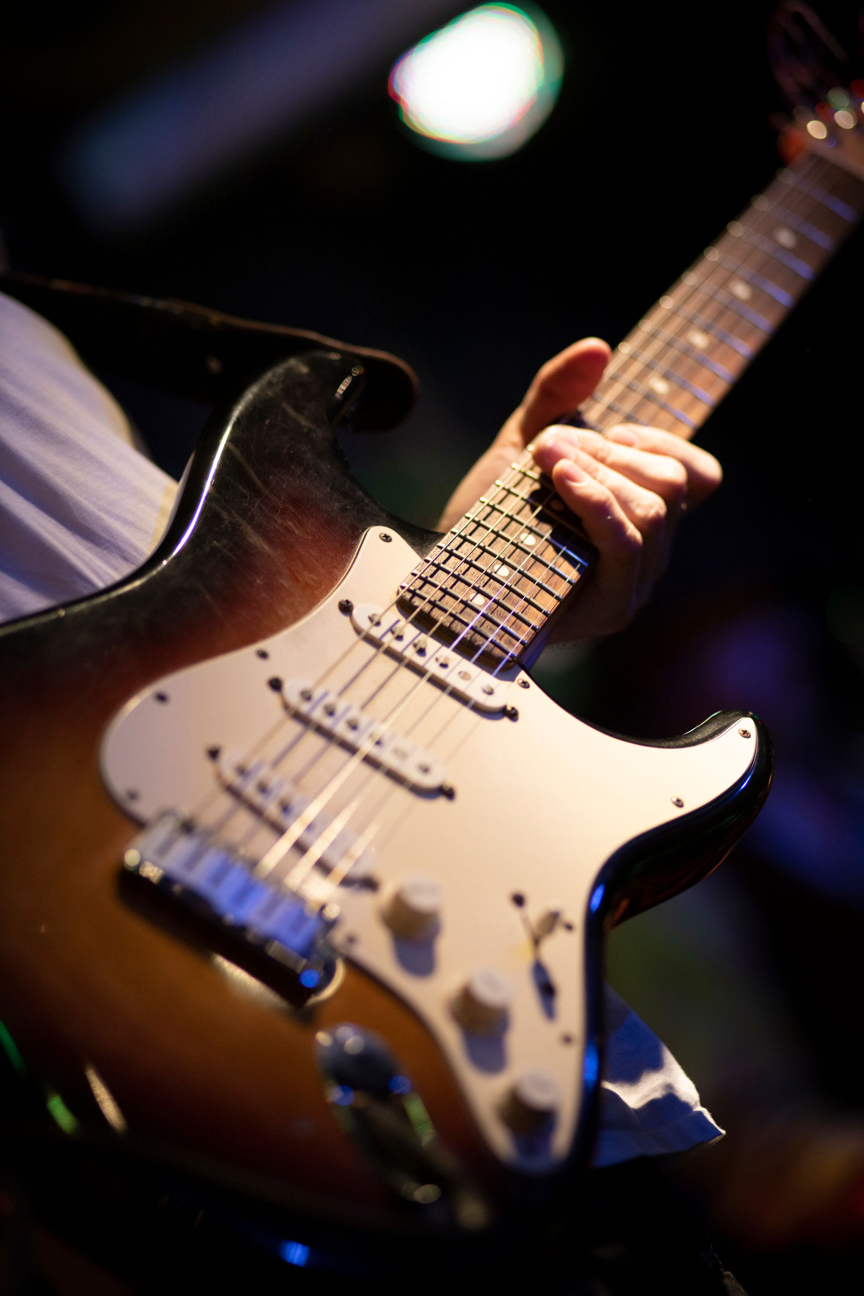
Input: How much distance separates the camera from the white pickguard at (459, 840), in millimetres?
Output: 343
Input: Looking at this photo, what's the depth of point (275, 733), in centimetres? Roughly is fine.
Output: 35
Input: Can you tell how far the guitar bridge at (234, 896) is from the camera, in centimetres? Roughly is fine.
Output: 30
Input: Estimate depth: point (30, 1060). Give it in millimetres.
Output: 274
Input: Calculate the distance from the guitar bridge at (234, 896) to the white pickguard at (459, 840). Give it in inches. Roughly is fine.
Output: 4
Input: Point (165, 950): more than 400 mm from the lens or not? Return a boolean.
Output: False
